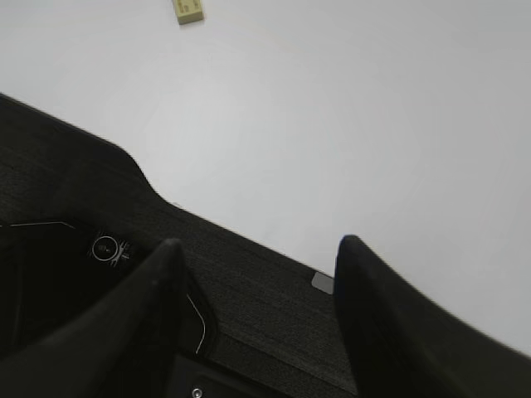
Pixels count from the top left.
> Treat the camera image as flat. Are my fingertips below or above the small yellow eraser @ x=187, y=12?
below
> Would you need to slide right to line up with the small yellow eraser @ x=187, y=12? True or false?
false
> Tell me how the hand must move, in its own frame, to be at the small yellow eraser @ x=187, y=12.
left by 56 mm, up by 62 mm and forward by 257 mm
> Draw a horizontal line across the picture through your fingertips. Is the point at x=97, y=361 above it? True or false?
false
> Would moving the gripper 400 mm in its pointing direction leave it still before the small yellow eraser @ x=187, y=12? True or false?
false
